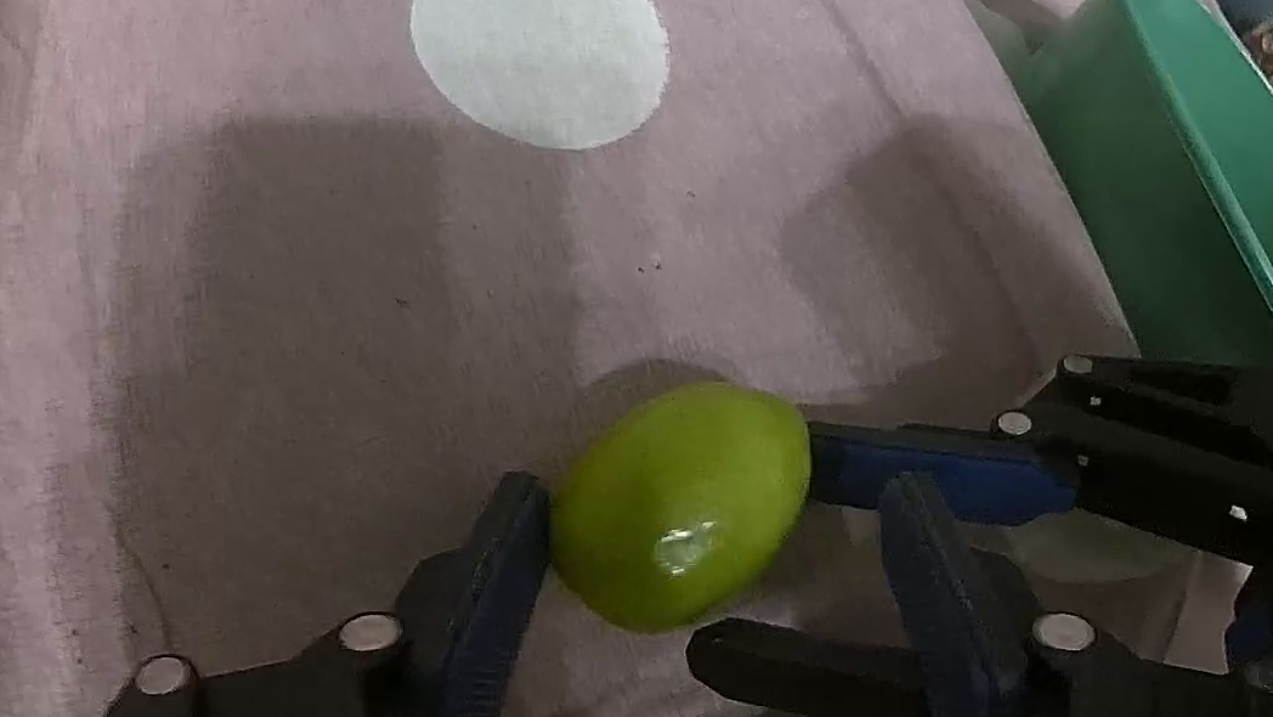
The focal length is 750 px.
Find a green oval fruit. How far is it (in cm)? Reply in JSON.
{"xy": [688, 496], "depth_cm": 10.7}
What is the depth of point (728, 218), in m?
0.175
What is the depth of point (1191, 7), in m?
0.269
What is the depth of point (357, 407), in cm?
11.9
